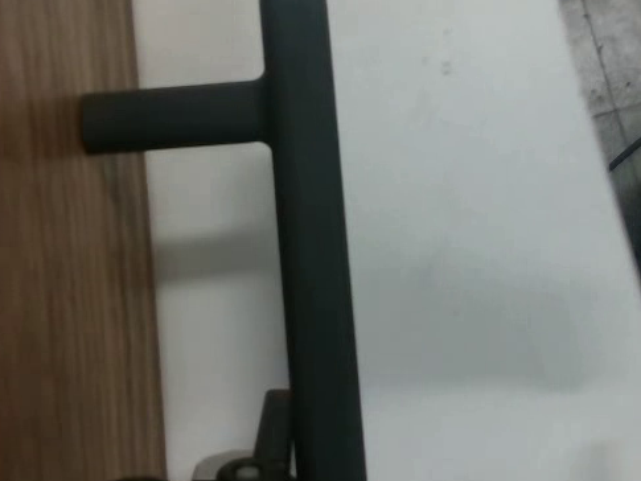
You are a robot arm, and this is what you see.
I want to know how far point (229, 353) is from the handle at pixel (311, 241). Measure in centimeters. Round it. 11 centimeters
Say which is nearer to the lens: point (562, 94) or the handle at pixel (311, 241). the handle at pixel (311, 241)
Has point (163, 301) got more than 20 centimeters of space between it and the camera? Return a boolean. true
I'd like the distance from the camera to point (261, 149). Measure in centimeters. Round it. 25 centimeters
